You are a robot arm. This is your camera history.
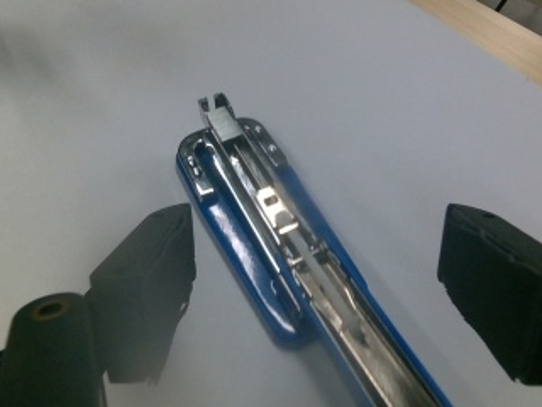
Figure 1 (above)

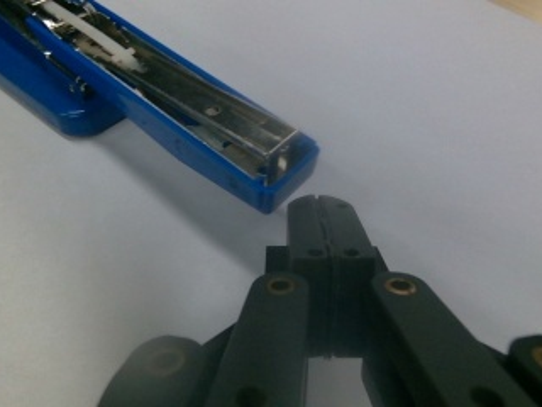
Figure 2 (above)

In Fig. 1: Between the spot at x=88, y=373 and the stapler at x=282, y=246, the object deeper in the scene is the stapler at x=282, y=246.
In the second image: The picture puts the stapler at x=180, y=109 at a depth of 11 cm.
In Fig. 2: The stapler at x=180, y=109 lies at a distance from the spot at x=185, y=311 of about 6 cm.
